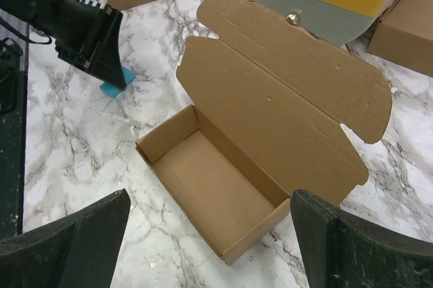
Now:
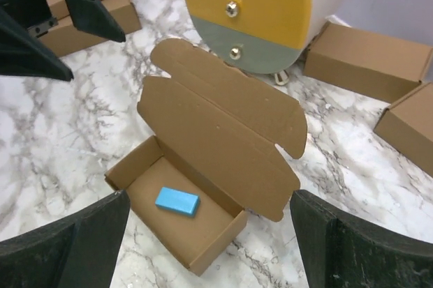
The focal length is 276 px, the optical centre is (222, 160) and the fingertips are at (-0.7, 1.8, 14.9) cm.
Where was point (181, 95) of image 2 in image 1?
[229, 59]
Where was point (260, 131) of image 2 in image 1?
[323, 107]
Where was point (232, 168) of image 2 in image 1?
[282, 149]
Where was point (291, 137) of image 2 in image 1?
[365, 116]
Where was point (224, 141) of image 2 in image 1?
[275, 116]
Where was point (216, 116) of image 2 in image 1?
[269, 86]
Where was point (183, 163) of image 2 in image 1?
[222, 139]
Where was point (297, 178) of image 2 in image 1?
[365, 168]
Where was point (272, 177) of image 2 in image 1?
[332, 164]
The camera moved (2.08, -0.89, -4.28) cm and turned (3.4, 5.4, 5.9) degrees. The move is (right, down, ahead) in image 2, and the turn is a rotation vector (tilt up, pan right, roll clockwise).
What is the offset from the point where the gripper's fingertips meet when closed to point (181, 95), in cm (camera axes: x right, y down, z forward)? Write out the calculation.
Same point in image 1: (229, 59)
Lens distortion: small
With the camera's turn undone = (229, 59) rotated by (-3.4, -5.4, -5.9) degrees = (194, 78)
Disparity in y = 78 − 95 = -17 px
Pixels from centre = 78 − 160 = -82 px
Depth = (focal length × move down − pixels from centre × move ahead) / disparity = (276 × (-0.89) − (-82) × (-4.28)) / (-17) = (-245.64 − 350.96) / (-17) = -596.6 / (-17) = 35.1 cm
Right of the camera ≈ -5.1 cm
Down from the camera ≈ -8.4 cm
From the fingertips = (right, down, depth) − fingertips = (-5.1, -8.4, 35.1) − (-0.7, 1.8, 14.9) = (-4.4, -10.2, 20.2) cm
Would closing now pinch that exact spot? no
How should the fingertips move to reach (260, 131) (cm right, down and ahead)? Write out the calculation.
Same point in image 1: (323, 107)
Lens distortion: small
With the camera's turn undone = (323, 107) rotated by (-3.4, -5.4, -5.9) degrees = (289, 117)
Disparity in x = 289 − 260 = 29 px
Pixels from centre = 289 − 222 = 67 px
Depth = (focal length × move right − pixels from centre × move ahead) / disparity = (276 × 2.08 − 67 × (-4.28)) / 29 = (574.08 − (-286.76)) / 29 = 860.84 / 29 = 29.7 cm
Right of the camera = (x − centre x) × depth / focal length = (260 − 222) × 29.7 / 276 = 4.1 cm
Down from the camera = (y − centre y) × depth / focal length = (131 − 160) × 29.7 / 276 = -3.1 cm
From the fingertips = (right, down, depth) − fingertips = (4.1, -3.1, 29.7) − (-0.7, 1.8, 14.9) = (4.8, -4.9, 14.8) cm
Would closing now pinch that exact spot? no
